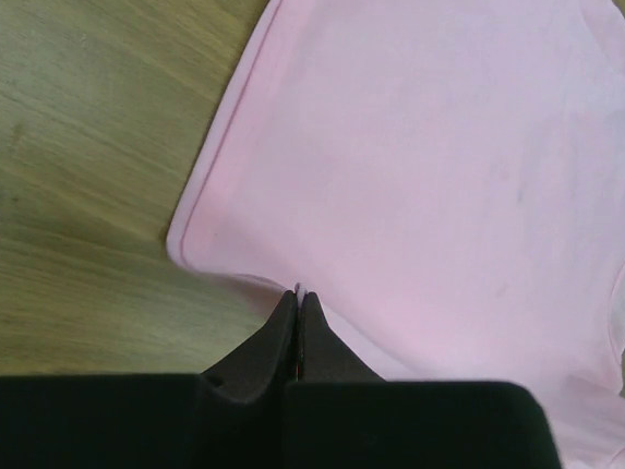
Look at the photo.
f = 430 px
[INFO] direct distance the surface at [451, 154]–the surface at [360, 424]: 30.6 cm
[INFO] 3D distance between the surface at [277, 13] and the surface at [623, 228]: 46.7 cm
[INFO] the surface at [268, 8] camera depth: 22.5 cm
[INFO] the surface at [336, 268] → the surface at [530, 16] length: 25.1 cm
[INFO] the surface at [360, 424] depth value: 3.1 cm
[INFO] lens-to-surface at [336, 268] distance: 27.6 cm
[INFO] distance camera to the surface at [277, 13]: 22.8 cm
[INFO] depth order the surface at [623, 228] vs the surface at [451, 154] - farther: the surface at [623, 228]
